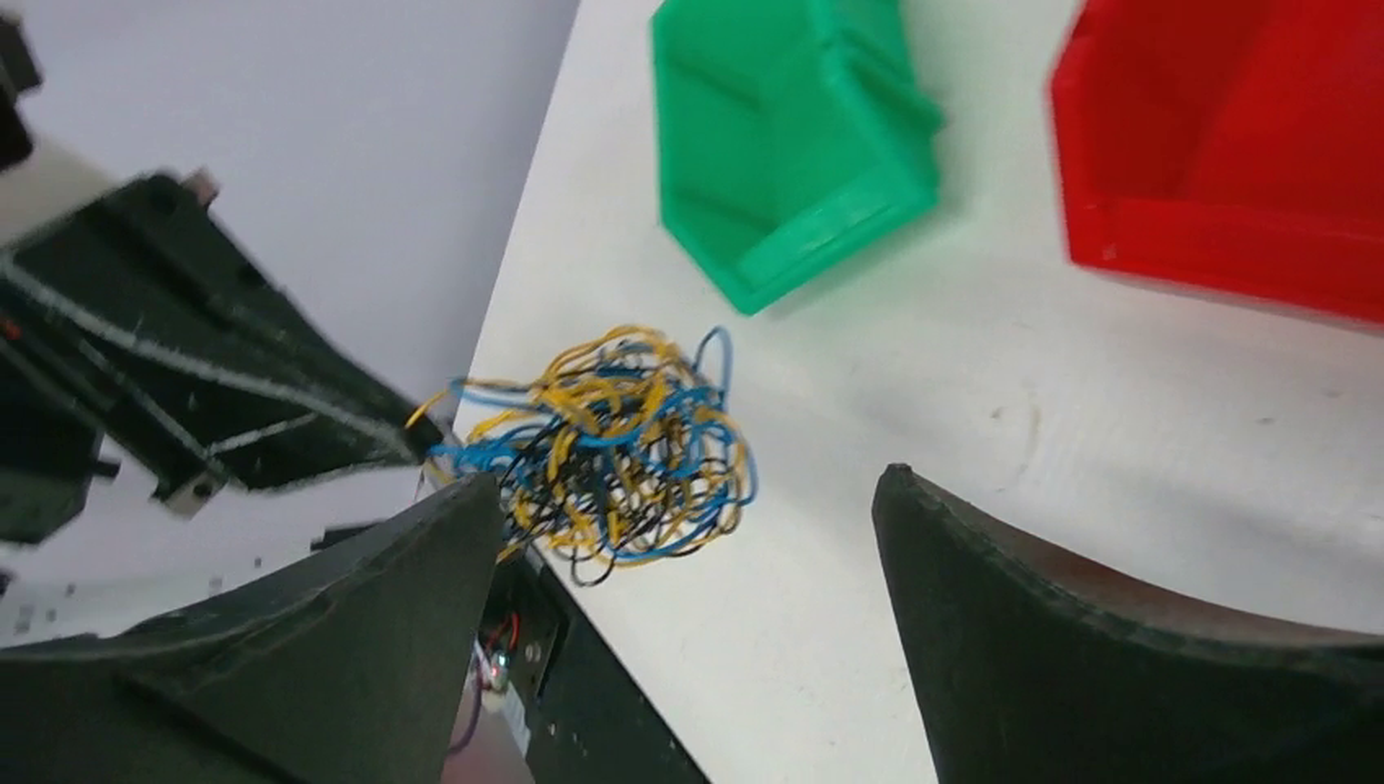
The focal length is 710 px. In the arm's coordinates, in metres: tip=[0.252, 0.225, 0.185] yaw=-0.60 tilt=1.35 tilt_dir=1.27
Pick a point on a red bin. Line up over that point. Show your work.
Red bin: at (1218, 93)
Going straight down, the gripper lands at: (1073, 542)
Error right in the image ≈ 0.075 m
Error up in the image ≈ 0.138 m
Image right, in the arm's axes = (cos(yaw), sin(yaw)) = (cos(-0.60), sin(-0.60)) = (0.825, -0.565)
Image up, in the arm's axes = (-sin(yaw), cos(yaw)) = (0.565, 0.825)
Move = error right * image right + error up * image up = 0.075 * (0.825, -0.565) + 0.138 * (0.565, 0.825) = (0.140, 0.071) m
New position = tip + move = (0.252, 0.225) + (0.140, 0.071) = (0.392, 0.296) m
Length of the move = sqrt(0.140^2 + 0.071^2) = 0.157 m
Already lined up (within 0.02 m)? 0.157 >= 0.02, so no
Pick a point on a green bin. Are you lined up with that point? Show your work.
Green bin: at (800, 123)
Going straight down, the gripper lands at: (1073, 542)
Error right in the image ≈ -0.109 m
Error up in the image ≈ 0.248 m
Image right, in the arm's axes = (cos(yaw), sin(yaw)) = (cos(-0.60), sin(-0.60)) = (0.825, -0.565)
Image up, in the arm's axes = (-sin(yaw), cos(yaw)) = (0.565, 0.825)
Move = error right * image right + error up * image up = -0.109 * (0.825, -0.565) + 0.248 * (0.565, 0.825) = (0.050, 0.266) m
New position = tip + move = (0.252, 0.225) + (0.050, 0.266) = (0.302, 0.491) m
Length of the move = sqrt(0.050^2 + 0.266^2) = 0.271 m
Lined up (within 0.02 m)? 0.271 >= 0.02, so no
